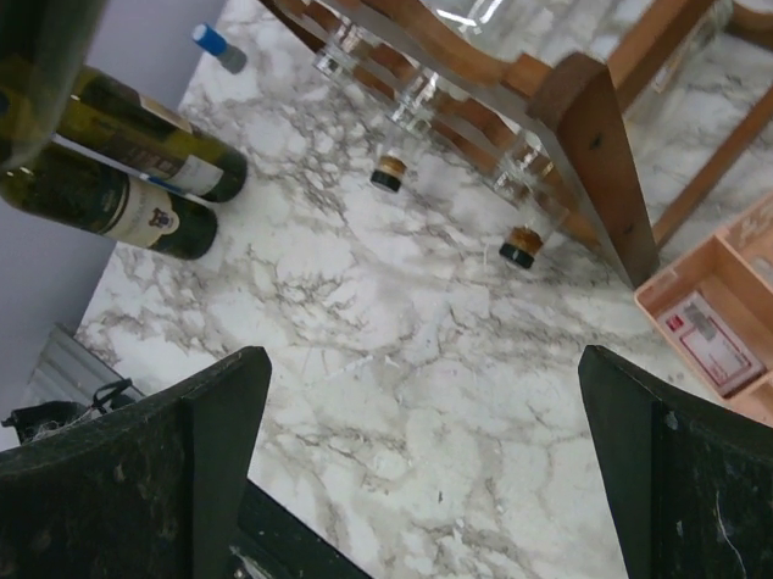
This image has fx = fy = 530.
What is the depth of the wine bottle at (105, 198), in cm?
54.6
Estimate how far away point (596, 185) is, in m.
0.237
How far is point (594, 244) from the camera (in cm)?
41.4
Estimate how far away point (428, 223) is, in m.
0.515
